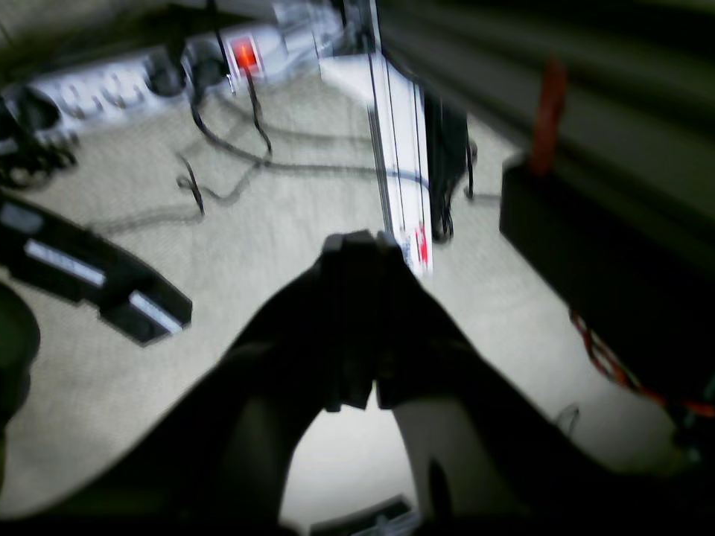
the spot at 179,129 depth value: 476 millimeters
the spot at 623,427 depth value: 1097 millimeters
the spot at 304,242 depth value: 604 millimeters
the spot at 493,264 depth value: 697 millimeters
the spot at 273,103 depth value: 480 millimeters
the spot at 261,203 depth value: 552 millimeters
